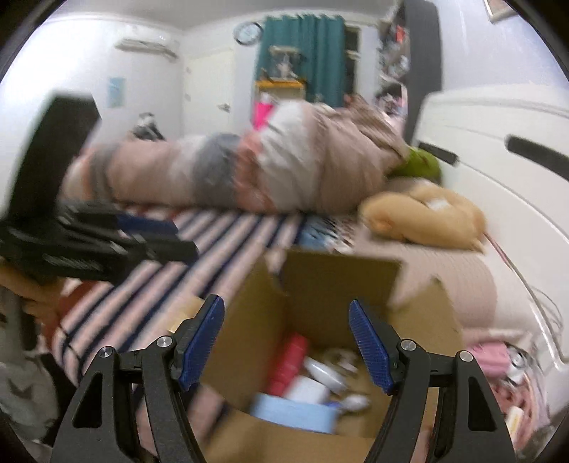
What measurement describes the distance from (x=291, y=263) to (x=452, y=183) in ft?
2.728

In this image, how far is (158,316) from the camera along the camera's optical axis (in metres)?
0.332

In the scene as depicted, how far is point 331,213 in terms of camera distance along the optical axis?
0.689 metres

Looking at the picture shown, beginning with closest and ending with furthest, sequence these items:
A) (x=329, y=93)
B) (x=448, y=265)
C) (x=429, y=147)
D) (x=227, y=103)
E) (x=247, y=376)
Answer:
(x=247, y=376)
(x=448, y=265)
(x=429, y=147)
(x=329, y=93)
(x=227, y=103)

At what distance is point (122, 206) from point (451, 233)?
1089mm

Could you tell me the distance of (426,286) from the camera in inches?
7.67

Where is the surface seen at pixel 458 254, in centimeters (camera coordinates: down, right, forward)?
(2.3, 35.3, 33.9)

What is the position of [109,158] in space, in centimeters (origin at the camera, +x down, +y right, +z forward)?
(-33.5, -69.1, 61.5)

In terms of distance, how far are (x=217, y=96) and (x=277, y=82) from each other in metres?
1.043

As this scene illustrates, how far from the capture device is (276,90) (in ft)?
7.659

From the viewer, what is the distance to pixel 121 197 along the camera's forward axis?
0.693m

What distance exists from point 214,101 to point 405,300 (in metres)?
3.505

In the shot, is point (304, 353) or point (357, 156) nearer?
point (304, 353)

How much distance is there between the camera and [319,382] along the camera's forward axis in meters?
0.237

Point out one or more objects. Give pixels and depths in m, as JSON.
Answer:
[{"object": "red bottle", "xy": [290, 360], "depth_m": 0.256}, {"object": "white case", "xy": [308, 390], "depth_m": 0.222}]

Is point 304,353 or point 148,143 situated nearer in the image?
point 304,353

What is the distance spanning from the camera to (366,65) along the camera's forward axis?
198.7 cm

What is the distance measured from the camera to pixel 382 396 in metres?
0.182
